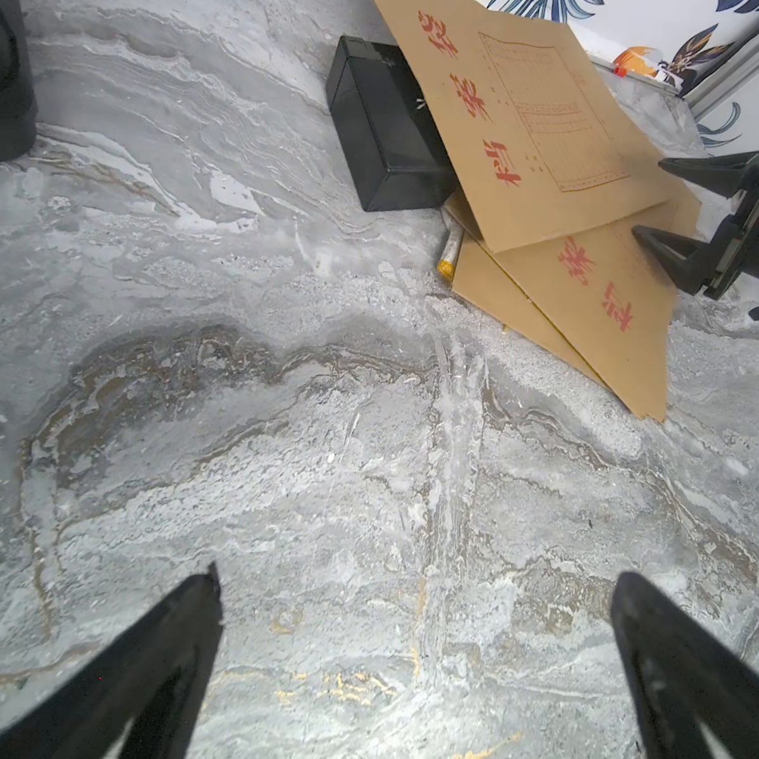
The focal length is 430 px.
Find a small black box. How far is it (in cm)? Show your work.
Pixel: (384, 137)
Edge pixels: (338, 138), (428, 108)
Size in the image = sqrt((428 - 338)^2 + (138 - 108)^2) = 95 px
True size: about 6.8 cm
Depth = focal length * true size / size in the image = 430 * 6.8 / 95 = 30.8 cm
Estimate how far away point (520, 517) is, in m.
0.291
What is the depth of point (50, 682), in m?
0.171
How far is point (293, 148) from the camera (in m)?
0.295
